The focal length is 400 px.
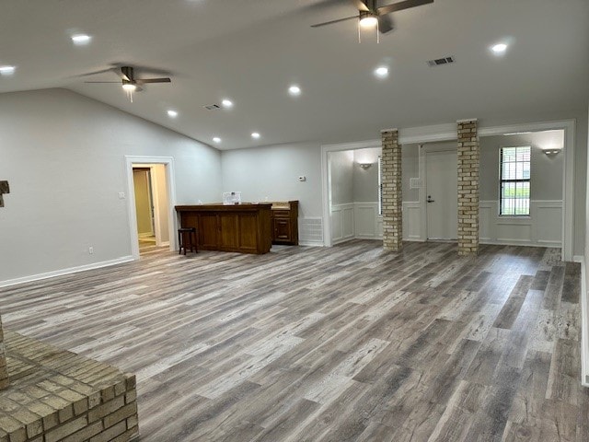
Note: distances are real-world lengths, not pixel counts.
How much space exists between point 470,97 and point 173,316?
525 cm

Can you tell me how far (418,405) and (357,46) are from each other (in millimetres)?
3938

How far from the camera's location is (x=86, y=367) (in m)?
2.26

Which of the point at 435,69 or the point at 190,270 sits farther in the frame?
the point at 190,270

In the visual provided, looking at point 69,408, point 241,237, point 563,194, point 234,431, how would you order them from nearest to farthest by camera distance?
1. point 69,408
2. point 234,431
3. point 563,194
4. point 241,237

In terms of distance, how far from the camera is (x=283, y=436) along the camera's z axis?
7.20 ft

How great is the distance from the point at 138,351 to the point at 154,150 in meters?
5.91

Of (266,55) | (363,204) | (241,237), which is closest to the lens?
(266,55)

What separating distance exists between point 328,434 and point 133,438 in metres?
1.06

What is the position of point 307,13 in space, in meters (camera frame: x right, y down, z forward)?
(0.13, -2.02, 3.93)

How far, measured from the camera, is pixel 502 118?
269 inches

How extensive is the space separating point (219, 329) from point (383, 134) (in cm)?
552

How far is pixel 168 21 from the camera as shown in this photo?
3.78 metres

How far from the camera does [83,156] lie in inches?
283

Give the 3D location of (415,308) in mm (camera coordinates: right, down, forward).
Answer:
(1293, 939, 4309)

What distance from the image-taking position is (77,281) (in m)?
6.29

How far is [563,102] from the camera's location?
609 centimetres

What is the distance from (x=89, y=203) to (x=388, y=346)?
611cm

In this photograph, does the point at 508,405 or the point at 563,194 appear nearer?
the point at 508,405

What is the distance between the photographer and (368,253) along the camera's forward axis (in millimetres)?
7832

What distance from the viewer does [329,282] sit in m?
5.60

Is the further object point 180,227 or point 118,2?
point 180,227

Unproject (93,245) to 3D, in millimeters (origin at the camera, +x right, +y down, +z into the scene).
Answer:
(-3662, 444, 7344)
